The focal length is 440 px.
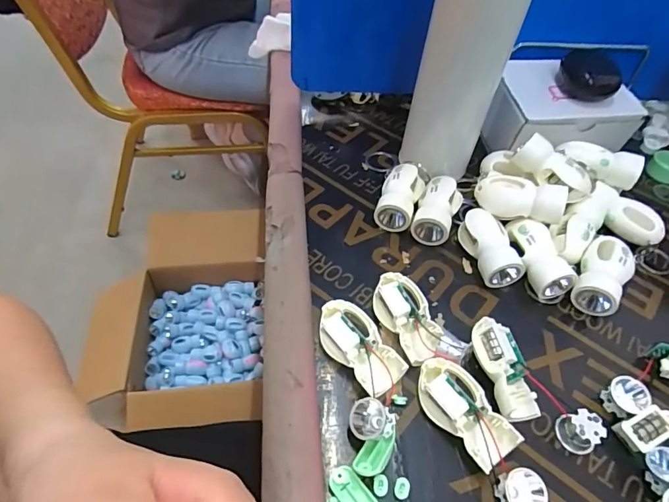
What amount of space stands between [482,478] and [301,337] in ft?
0.438

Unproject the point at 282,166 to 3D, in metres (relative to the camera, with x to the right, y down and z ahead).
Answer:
(-0.048, -0.077, 0.398)

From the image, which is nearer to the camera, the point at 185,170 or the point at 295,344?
the point at 295,344

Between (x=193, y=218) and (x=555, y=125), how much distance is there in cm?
85.8

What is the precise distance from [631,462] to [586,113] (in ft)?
0.927

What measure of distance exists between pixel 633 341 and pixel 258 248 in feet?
2.687

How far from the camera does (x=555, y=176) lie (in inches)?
14.00

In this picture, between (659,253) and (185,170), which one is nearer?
(659,253)

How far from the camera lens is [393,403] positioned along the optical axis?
0.272 meters

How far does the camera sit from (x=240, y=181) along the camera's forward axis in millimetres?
1413

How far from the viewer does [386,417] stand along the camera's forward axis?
0.256 metres

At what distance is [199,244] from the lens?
101.5cm

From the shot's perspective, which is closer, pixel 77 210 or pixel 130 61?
pixel 130 61

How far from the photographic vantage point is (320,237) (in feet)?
1.175

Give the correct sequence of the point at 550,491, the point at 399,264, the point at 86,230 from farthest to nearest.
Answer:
the point at 86,230 > the point at 399,264 > the point at 550,491

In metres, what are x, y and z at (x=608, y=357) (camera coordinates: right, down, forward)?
(0.191, 0.074, 0.304)

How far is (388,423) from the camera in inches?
10.04

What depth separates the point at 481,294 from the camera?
33.1 centimetres

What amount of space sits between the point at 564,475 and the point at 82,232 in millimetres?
1362

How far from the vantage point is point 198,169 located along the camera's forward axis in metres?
1.439

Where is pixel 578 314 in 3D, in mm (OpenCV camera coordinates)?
(182, 47, 326)

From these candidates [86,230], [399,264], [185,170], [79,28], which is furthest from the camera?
[185,170]

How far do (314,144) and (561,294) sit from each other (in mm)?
259
